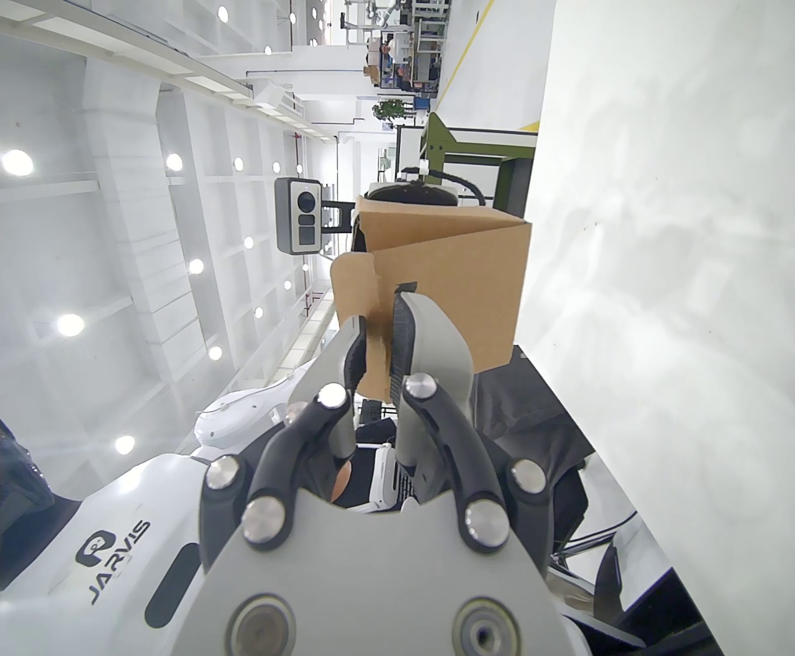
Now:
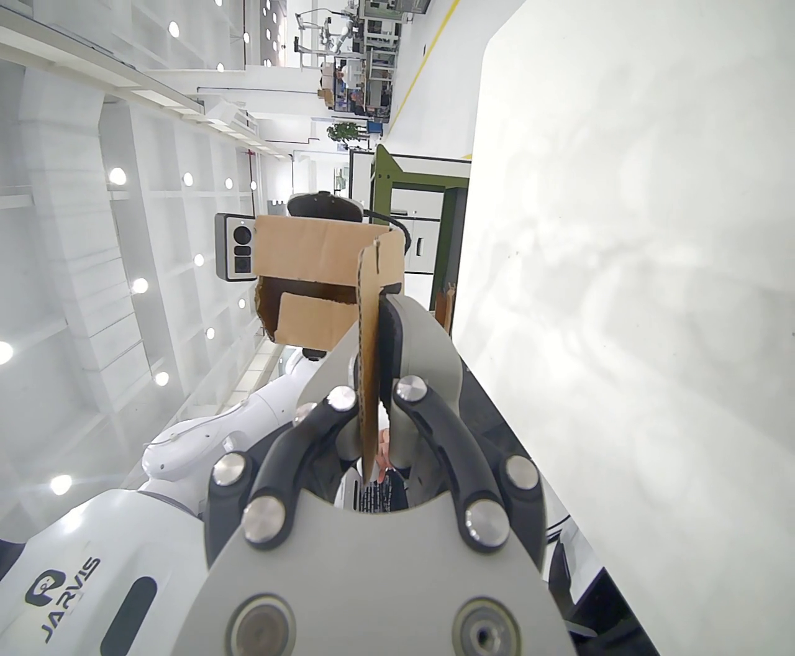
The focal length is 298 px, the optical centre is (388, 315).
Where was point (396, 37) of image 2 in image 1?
[446, 6]
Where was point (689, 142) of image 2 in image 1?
out of view
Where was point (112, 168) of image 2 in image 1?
[169, 154]
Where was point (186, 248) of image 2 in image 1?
[237, 231]
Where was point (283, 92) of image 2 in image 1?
[329, 72]
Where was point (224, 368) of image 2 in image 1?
[271, 345]
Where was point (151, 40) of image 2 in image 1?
[201, 26]
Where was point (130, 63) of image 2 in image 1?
[183, 50]
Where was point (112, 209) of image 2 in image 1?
[170, 194]
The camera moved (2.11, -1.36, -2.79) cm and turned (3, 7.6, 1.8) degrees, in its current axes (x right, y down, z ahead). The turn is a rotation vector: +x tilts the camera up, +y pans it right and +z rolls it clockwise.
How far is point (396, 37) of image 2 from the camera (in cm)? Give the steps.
Same point in image 1: (446, 6)
Lens distortion: too large to triangulate
Estimated depth ~ 381.6 cm
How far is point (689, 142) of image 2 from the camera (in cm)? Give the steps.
Same point in image 1: out of view, so can't triangulate
Estimated depth ~ 18.6 cm
